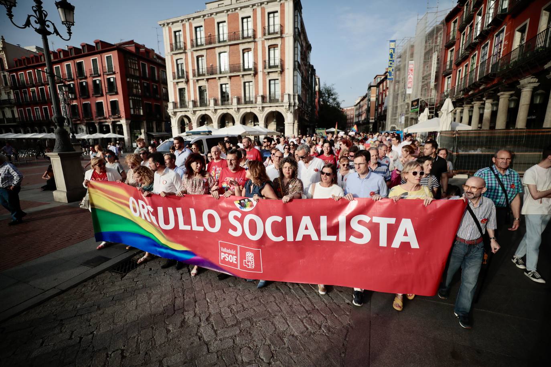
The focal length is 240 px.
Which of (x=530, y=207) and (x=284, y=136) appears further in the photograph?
(x=284, y=136)

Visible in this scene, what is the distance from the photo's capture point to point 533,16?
12.8m

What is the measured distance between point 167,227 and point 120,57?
40.3 metres

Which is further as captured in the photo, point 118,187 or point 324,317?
point 118,187

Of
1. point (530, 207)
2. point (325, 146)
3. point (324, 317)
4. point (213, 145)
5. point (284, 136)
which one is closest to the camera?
point (324, 317)

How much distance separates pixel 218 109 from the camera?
1184 inches

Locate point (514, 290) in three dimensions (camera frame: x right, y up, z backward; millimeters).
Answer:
(3297, -1473, -3299)

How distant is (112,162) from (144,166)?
1.89 meters

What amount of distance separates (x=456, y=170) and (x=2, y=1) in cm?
1658

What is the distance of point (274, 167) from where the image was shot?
5391mm

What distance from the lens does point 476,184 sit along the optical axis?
263 centimetres

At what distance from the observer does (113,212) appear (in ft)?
14.3

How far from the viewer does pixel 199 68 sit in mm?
30562

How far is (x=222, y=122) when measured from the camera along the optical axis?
32.7 m

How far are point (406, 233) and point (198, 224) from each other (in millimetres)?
2798

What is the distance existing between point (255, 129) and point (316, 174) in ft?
41.5

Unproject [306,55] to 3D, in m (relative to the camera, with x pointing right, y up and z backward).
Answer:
(5.06, 21.20, -39.47)

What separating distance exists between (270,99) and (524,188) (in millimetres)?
26901

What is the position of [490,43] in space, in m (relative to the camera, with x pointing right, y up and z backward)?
(15.71, 10.26, -17.47)

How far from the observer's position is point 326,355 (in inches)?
94.6

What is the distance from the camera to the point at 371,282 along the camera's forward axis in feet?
9.78

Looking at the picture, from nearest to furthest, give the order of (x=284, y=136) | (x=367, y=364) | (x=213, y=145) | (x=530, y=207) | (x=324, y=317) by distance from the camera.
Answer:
(x=367, y=364), (x=324, y=317), (x=530, y=207), (x=213, y=145), (x=284, y=136)
